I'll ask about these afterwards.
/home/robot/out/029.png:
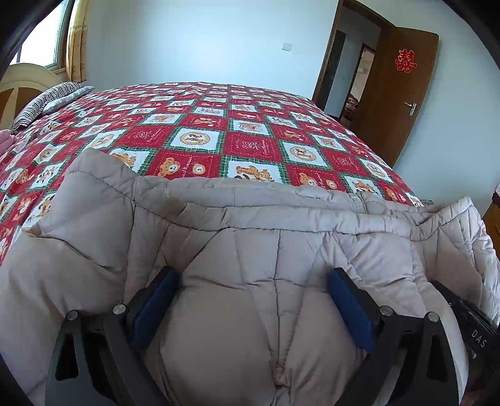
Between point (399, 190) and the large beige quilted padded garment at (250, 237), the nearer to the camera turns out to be the large beige quilted padded garment at (250, 237).
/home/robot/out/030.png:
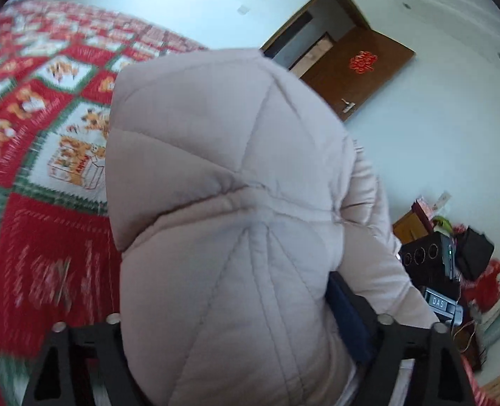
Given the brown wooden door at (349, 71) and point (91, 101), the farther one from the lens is the brown wooden door at (349, 71).
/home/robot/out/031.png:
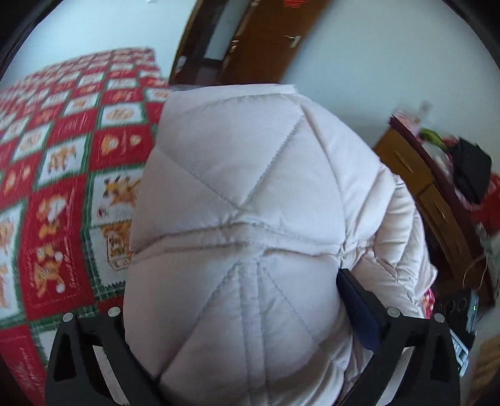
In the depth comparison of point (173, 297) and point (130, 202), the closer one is point (173, 297).
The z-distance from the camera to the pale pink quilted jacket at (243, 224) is 78mm.
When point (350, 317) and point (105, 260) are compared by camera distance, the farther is point (105, 260).
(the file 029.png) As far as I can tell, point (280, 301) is 101mm from the camera.
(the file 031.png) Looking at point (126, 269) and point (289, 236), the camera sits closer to point (289, 236).
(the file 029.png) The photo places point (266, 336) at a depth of 85mm.
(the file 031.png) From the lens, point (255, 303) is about 67mm away.
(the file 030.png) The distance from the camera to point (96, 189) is 141mm.
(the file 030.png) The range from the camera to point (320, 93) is 2148mm.
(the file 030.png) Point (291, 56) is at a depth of 3338mm.
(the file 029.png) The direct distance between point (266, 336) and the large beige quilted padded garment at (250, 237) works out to 63mm.
